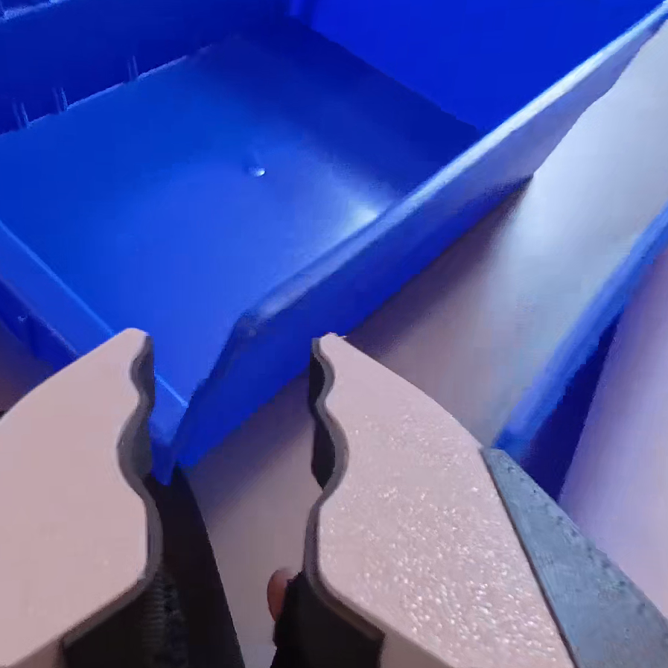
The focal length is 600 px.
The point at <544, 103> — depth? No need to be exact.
21 cm.

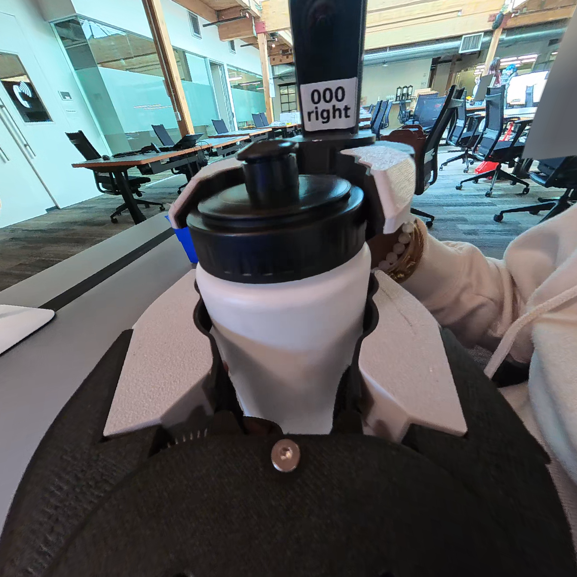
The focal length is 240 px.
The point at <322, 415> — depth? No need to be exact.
11 cm.

